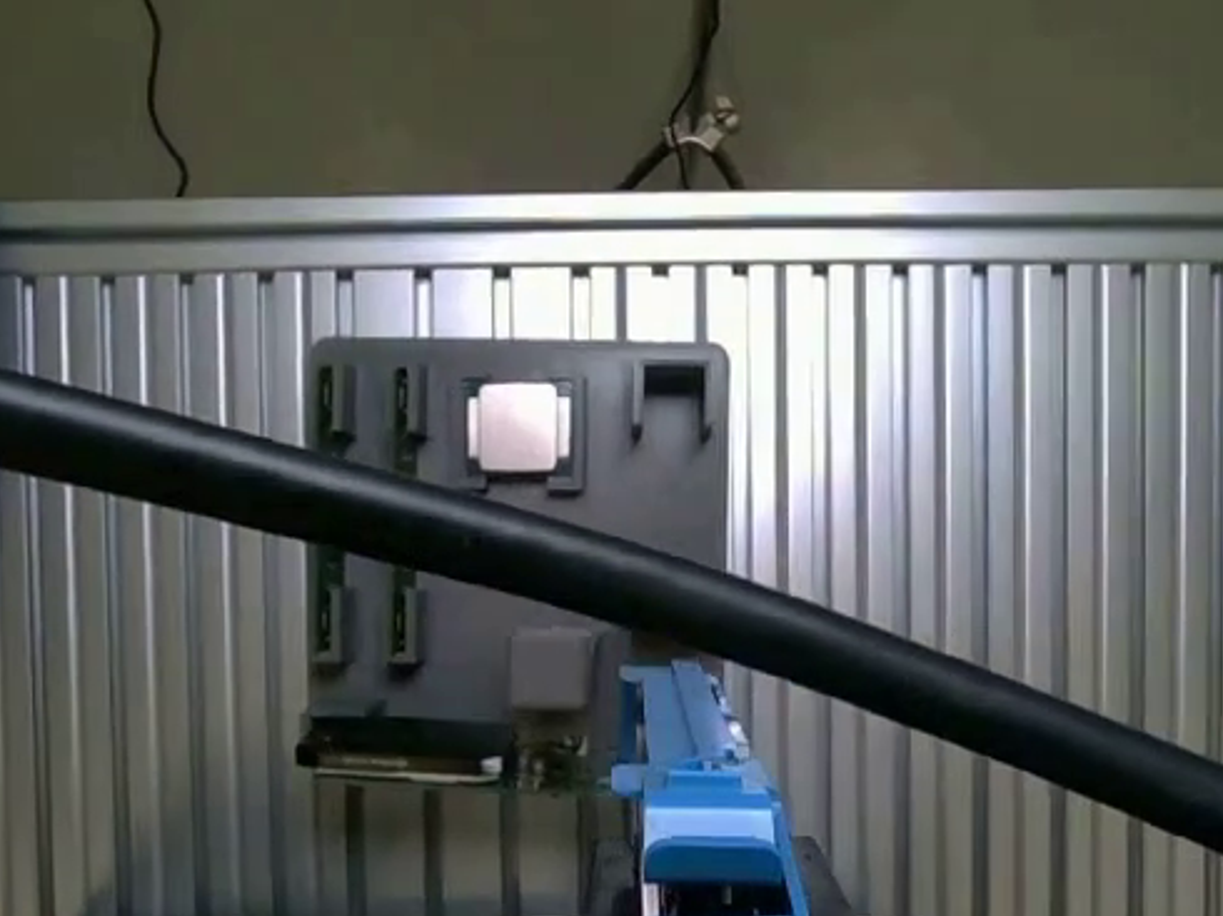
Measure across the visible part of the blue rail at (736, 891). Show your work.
Real span ≈ 1.9 cm
Edges: (643, 903), (799, 883)
Span in pixels = √((799 − 643)² + (903 − 883)²) = 157 px
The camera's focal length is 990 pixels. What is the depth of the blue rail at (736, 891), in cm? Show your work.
Distance from the camera = focal length × real span / span in pixels = 990 × 1.9 / 157 = 12.0 cm
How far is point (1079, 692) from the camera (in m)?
0.495
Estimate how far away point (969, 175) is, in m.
1.306
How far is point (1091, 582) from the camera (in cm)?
49.4
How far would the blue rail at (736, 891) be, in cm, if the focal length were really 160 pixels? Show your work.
Distance from the camera = focal length × real span / span in pixels = 160 × 1.9 / 157 = 1.9 cm
